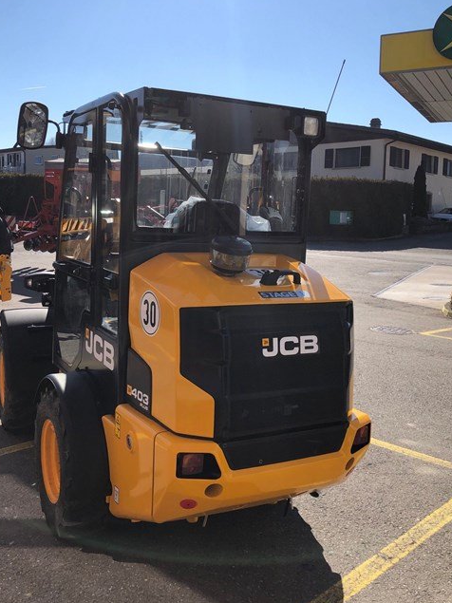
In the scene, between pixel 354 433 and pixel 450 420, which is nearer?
pixel 354 433

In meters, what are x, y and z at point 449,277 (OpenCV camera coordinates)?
(6.44, -0.69, 18.24)

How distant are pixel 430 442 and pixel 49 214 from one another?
46.1 feet

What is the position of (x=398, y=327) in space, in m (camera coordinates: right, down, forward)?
(2.90, 0.43, 10.68)

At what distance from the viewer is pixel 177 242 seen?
3.46 metres

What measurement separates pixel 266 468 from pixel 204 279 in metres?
0.97

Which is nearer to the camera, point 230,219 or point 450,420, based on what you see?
point 230,219

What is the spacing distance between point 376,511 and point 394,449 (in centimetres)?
117

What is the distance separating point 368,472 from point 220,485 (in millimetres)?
2001

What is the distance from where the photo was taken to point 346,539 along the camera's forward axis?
12.1ft

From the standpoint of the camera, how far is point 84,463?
327 centimetres

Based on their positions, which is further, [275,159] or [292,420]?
[275,159]

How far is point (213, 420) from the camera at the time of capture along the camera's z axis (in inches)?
118

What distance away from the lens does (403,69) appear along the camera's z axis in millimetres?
13643

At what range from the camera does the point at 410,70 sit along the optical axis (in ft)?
44.6

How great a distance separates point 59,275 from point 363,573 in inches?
105

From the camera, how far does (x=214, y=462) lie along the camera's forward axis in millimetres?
2976

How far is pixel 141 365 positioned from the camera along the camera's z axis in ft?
10.4

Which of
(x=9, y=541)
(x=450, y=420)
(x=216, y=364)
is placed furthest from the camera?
(x=450, y=420)

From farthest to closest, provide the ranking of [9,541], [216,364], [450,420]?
[450,420]
[9,541]
[216,364]

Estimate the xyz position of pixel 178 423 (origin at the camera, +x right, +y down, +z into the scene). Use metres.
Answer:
(-0.22, 0.56, 2.94)

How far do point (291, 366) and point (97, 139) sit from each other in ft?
5.48

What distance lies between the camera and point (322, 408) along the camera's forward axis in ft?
10.8
